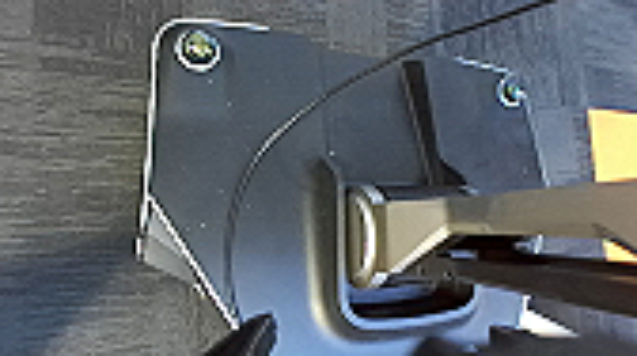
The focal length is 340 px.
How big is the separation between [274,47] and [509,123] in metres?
0.453

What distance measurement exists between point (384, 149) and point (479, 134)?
18.3 centimetres

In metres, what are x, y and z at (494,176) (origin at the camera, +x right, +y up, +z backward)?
(0.318, 0.020, -0.594)

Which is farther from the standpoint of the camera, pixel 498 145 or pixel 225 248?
pixel 498 145

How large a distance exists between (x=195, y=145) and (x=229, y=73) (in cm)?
11.3

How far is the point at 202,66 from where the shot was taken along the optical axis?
1.461 feet

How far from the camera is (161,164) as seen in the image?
410 millimetres

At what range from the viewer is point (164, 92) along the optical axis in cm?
42.7

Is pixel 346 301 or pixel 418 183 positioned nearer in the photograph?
pixel 346 301

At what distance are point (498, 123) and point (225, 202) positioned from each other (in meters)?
0.511

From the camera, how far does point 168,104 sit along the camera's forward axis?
1.400 ft

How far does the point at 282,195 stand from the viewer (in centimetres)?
45.4

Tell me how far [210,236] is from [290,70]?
26.4 centimetres

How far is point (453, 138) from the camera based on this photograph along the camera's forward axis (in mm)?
584

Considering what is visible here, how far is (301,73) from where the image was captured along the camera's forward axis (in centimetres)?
50.5

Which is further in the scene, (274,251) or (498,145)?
(498,145)

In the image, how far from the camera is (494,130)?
617mm

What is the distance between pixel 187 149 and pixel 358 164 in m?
0.258

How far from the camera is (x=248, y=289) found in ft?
1.344

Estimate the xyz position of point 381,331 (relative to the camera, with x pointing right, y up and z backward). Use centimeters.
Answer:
(8.8, -18.8, -44.2)

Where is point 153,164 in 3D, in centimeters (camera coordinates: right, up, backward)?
(-19.2, 2.7, -40.7)
